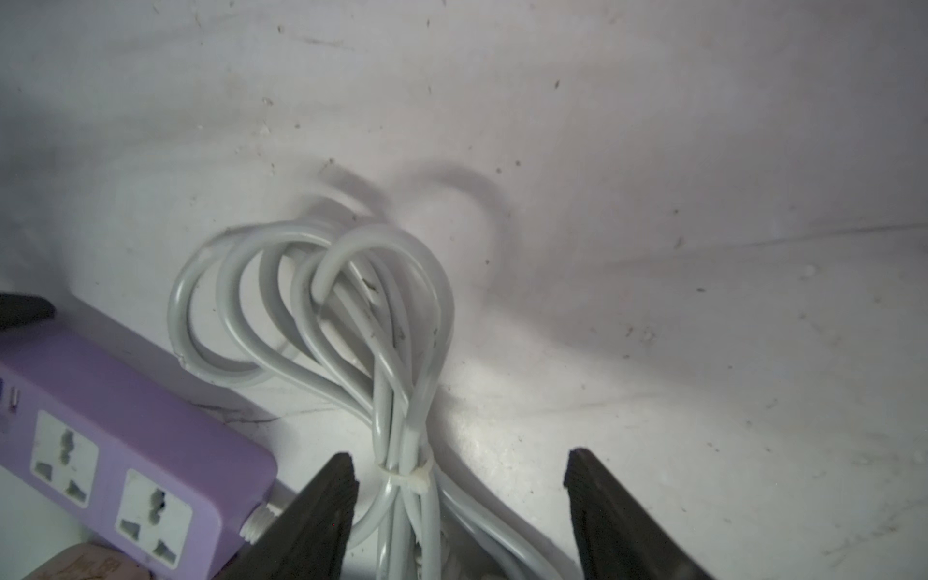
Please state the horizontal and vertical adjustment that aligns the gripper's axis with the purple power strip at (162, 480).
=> Left 4.9 inches and down 1.6 inches
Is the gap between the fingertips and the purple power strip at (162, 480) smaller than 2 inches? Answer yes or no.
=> No
